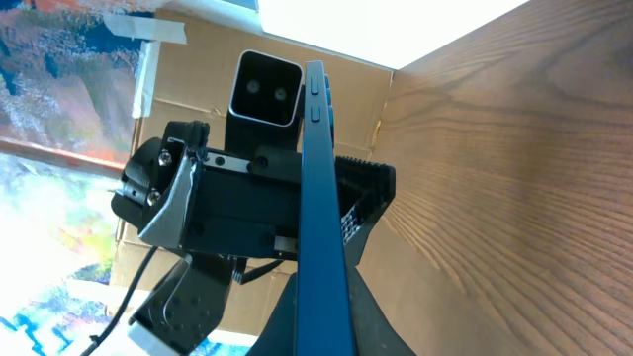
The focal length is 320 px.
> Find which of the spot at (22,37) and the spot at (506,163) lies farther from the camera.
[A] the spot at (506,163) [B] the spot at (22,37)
[B]
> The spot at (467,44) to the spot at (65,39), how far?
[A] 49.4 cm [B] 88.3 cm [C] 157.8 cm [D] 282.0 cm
[B]
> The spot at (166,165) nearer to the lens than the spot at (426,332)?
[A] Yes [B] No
[A]
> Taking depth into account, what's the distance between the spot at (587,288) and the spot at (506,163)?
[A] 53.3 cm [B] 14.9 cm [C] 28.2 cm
[B]
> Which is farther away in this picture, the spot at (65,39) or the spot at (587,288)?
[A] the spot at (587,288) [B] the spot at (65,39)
[B]
